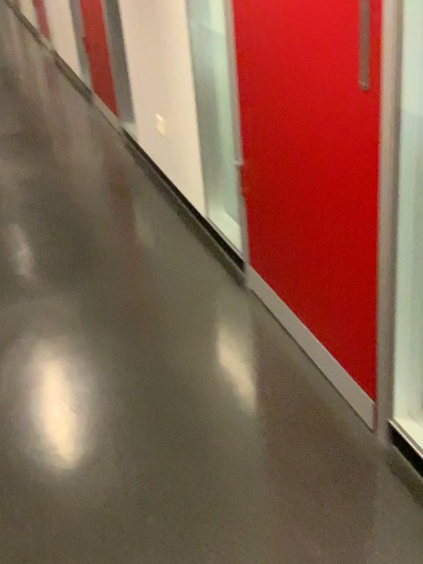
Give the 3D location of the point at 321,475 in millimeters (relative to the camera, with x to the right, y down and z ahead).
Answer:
(279, 492, 1971)

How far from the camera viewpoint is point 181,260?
10.5 feet

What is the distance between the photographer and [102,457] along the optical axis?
6.92ft

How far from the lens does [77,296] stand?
2991mm

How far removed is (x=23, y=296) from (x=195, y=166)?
97 centimetres

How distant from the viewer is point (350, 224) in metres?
2.00

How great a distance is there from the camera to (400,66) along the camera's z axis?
1595 mm

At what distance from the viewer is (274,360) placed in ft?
8.08

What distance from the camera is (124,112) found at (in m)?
4.81

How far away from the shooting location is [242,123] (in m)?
2.59

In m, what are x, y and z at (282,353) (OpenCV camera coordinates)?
(0.23, 0.23, 2.49)

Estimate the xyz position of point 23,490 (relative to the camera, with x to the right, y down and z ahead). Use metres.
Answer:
(-0.50, 0.55, 2.01)

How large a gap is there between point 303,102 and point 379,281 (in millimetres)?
557

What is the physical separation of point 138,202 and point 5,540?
7.38ft

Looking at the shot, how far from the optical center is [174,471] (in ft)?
6.68
